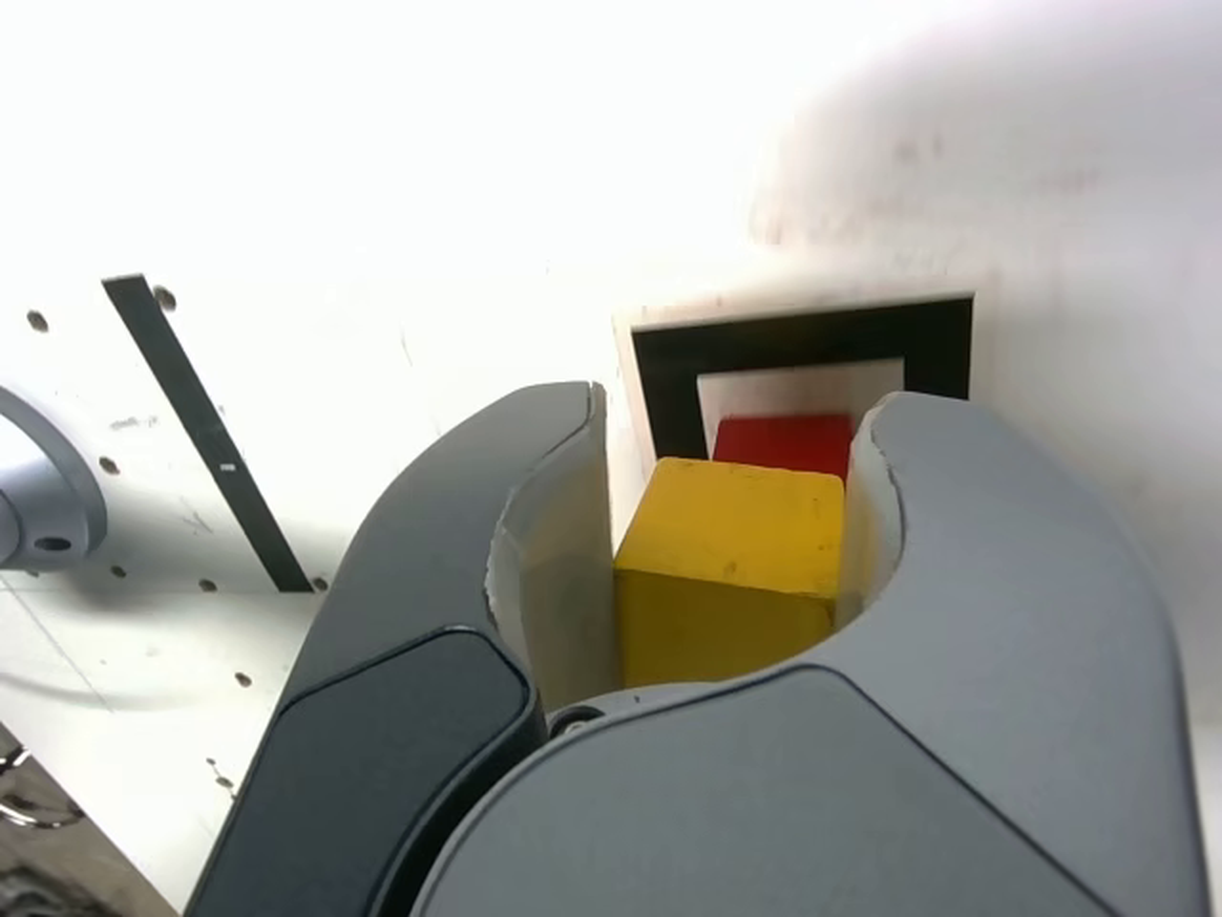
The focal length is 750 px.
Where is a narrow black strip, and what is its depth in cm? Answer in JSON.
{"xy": [146, 323], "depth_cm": 27.3}
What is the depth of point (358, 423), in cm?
27.6
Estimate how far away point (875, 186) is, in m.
0.19
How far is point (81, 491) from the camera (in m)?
0.32
